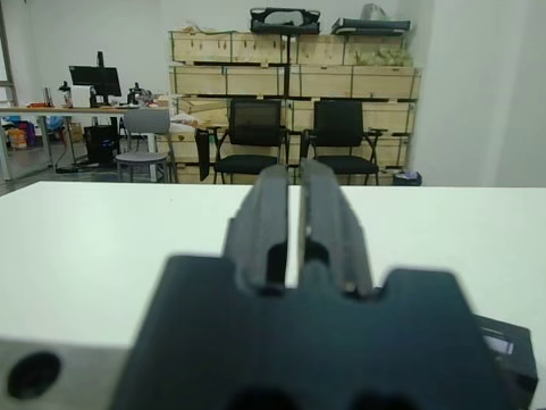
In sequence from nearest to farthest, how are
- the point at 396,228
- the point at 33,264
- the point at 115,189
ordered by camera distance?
the point at 33,264 < the point at 396,228 < the point at 115,189

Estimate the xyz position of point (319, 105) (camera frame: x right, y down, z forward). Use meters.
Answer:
(0.343, -0.738, 2.444)

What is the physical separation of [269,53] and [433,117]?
1.341m

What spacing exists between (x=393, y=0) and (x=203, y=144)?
6.628 feet

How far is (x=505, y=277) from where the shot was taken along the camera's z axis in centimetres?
33.6

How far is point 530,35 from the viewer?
201.4 cm

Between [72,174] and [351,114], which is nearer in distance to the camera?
[351,114]

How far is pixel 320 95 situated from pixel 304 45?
0.408 metres

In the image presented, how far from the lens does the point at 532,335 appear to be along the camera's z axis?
0.255 meters

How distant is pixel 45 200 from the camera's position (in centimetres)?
56.7

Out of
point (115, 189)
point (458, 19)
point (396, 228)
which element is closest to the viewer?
point (396, 228)

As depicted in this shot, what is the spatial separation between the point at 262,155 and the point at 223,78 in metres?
0.705

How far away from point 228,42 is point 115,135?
1.512 meters

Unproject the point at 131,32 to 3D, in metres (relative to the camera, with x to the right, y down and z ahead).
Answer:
(-1.639, -2.000, 3.937)

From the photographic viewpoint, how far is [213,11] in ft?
9.453

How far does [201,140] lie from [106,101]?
4.982 feet

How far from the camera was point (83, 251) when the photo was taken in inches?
15.78

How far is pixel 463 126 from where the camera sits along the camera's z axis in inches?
89.81

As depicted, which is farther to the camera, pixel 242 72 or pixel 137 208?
pixel 242 72

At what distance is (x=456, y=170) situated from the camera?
2375 mm

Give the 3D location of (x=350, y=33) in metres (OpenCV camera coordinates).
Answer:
(0.599, -1.333, 2.554)

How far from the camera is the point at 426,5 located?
220.4 cm

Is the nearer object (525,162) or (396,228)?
(396,228)
